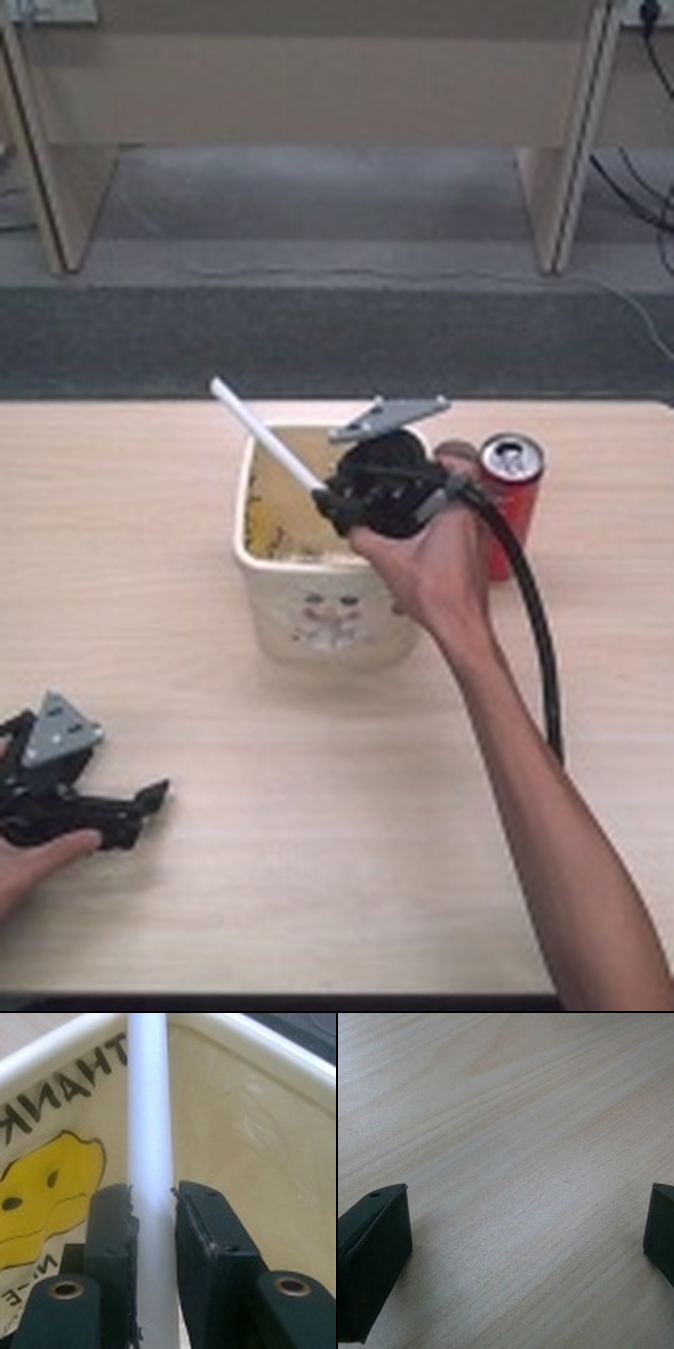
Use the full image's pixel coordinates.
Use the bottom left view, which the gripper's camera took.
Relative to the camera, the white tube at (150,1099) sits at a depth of 12.6 cm.
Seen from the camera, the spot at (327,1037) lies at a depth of 152.8 cm.
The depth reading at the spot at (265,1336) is 6.8 cm.
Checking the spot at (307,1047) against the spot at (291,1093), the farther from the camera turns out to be the spot at (307,1047).
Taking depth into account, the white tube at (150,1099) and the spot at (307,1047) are 148.7 cm apart.
